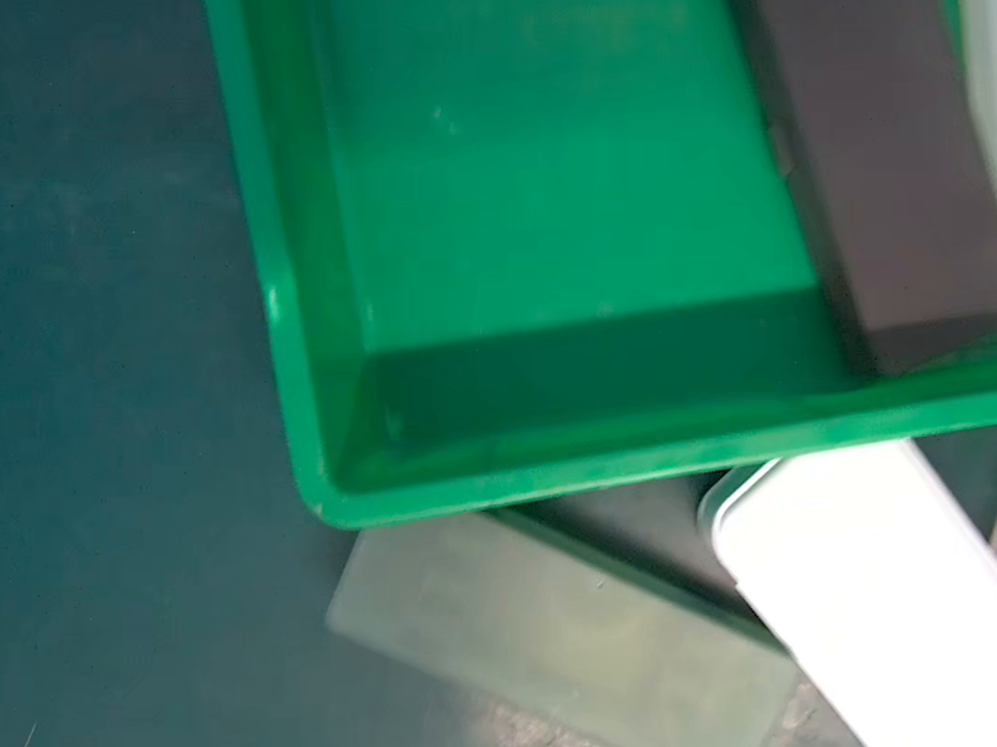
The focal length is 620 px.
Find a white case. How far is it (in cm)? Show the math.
Pixel: (865, 569)
Edges: (818, 689), (994, 561)
Size in pixels = sqrt((994 - 818)^2 + (689 - 561)^2) = 218 px
Actual size ≈ 9.1 cm
Distance = focal length * actual size / size in pixels = 620 * 9.1 / 218 = 25.9 cm
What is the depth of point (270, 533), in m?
0.266
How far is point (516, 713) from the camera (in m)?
0.286
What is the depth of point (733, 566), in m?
0.257
